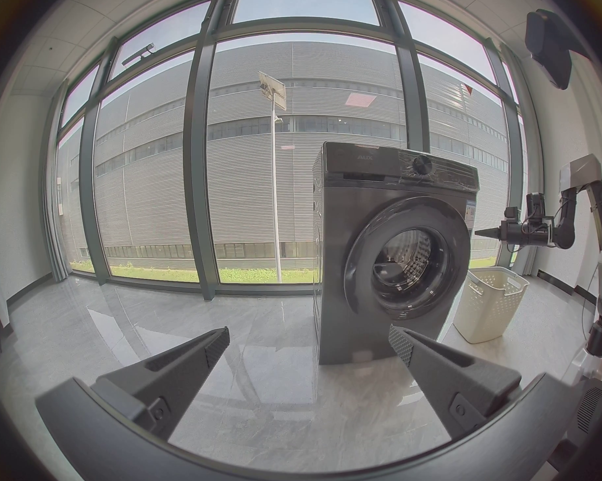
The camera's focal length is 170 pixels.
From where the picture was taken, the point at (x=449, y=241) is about 47.4 centimetres away.
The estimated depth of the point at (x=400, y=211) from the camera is 44.4 centimetres.
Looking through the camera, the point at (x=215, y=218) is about 109.6 centimetres away.
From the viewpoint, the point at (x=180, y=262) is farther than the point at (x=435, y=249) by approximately 68.0 centimetres.
